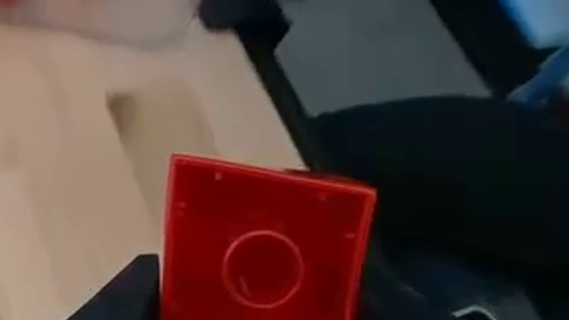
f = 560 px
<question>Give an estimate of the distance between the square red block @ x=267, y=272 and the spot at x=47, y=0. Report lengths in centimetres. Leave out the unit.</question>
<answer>24.0</answer>
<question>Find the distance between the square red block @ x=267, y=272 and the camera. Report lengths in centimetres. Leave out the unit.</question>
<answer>8.7</answer>
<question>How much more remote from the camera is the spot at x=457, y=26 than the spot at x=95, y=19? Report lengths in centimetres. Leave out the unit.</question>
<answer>169.8</answer>
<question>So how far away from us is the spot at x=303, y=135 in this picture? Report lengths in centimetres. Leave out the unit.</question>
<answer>30.5</answer>
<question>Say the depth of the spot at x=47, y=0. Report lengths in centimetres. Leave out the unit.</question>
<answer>27.2</answer>
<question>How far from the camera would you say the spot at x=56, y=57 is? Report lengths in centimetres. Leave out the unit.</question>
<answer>25.5</answer>
